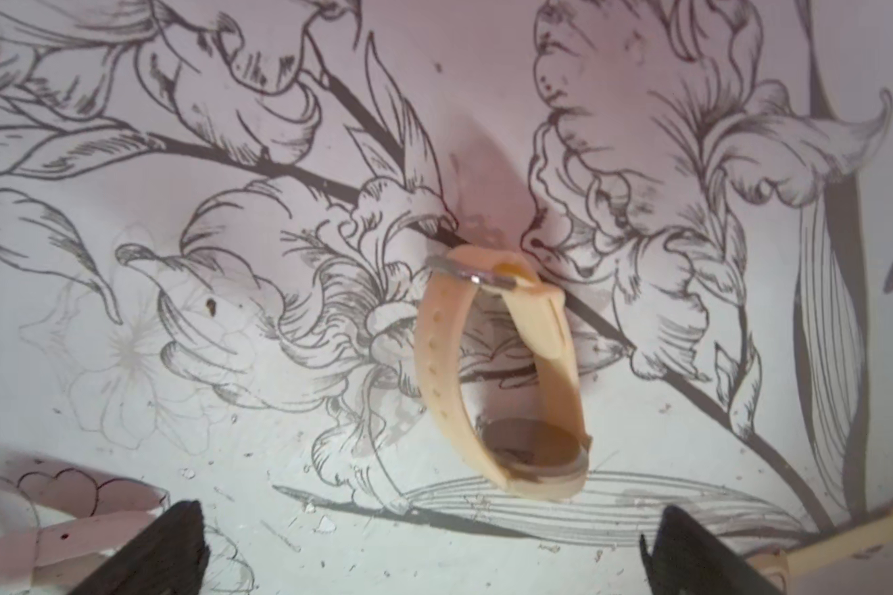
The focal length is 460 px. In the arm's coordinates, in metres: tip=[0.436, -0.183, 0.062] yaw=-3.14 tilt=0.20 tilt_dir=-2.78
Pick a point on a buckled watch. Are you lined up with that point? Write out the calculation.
Buckled watch: pixel (503, 381)
Spot straight below the gripper: (400, 388)
Gap right in the image ≈ 0.032 m
Gap up in the image ≈ -0.002 m
Image right, in the arm's axes = (cos(yaw), sin(yaw)) = (cos(-3.14), sin(-3.14)) = (-1.000, -0.002)
Image up, in the arm's axes = (-sin(yaw), cos(yaw)) = (0.002, -1.000)
Move = gap right · image right + gap up · image up = 0.032 · (-1.000, -0.002) + (-0.002) · (0.002, -1.000) = (-0.032, 0.002) m
New position = tip + move = (0.436, -0.183) + (-0.032, 0.002) = (0.404, -0.181) m
Length of the move = √((-0.032)² + 0.002²) = 0.032 m
Lined up (within 0.02 m)? 0.032 ≥ 0.02, so no
